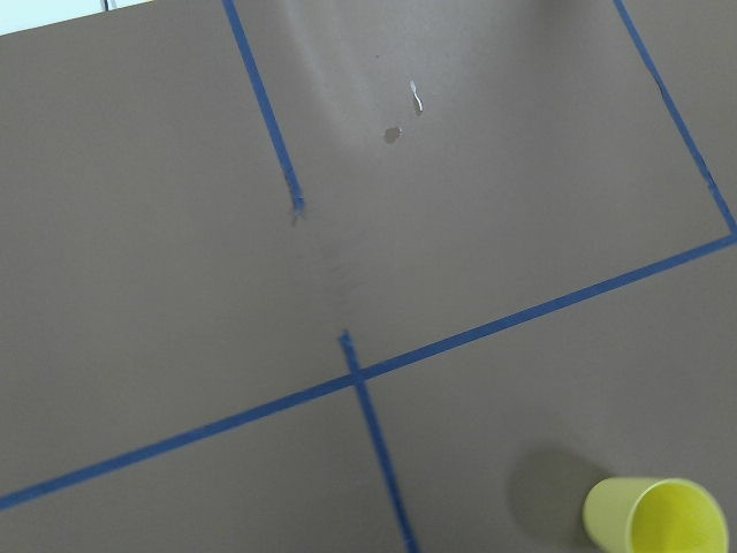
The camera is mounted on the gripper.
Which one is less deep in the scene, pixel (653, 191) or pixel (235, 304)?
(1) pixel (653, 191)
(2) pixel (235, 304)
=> (2)
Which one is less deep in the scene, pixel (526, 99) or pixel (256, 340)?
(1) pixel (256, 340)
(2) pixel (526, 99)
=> (1)
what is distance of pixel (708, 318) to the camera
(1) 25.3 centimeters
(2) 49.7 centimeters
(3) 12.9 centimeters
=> (2)
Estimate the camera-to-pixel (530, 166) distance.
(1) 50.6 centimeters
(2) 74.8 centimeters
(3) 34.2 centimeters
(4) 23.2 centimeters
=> (1)
